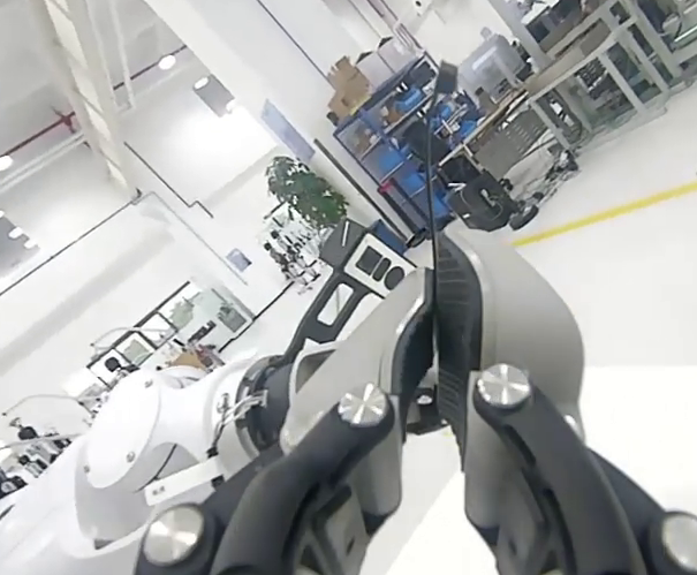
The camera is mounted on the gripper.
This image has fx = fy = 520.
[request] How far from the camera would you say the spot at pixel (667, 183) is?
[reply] 2.424 m
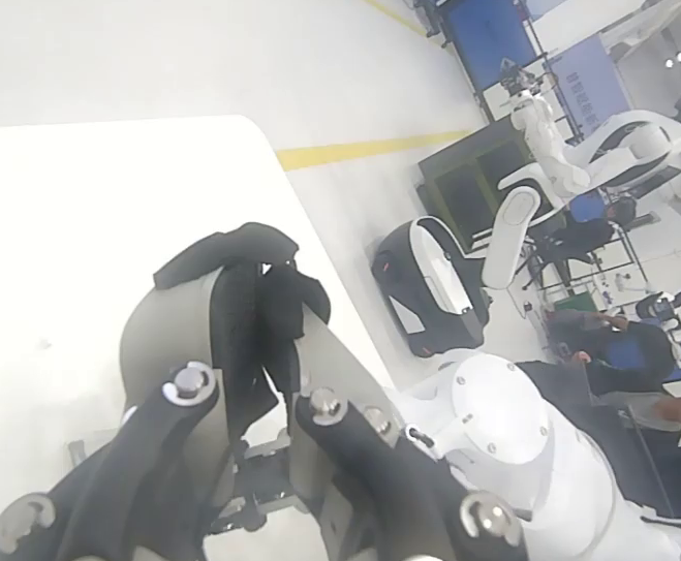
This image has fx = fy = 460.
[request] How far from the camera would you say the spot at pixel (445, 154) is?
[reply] 3.476 m
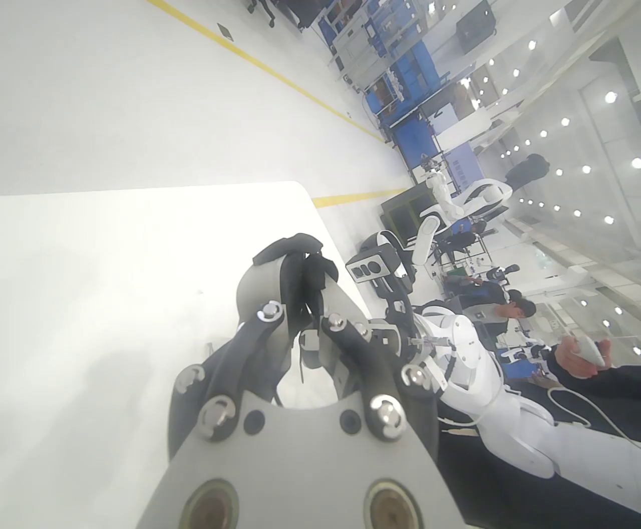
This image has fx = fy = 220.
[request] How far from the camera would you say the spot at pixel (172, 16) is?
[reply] 1.529 m
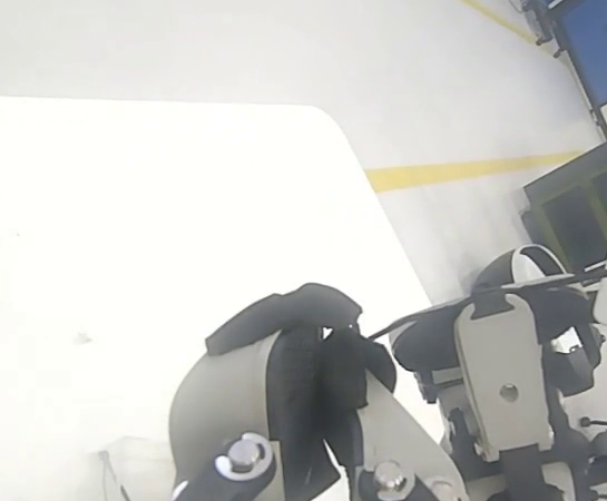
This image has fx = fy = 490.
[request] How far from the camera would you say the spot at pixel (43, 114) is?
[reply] 0.420 m
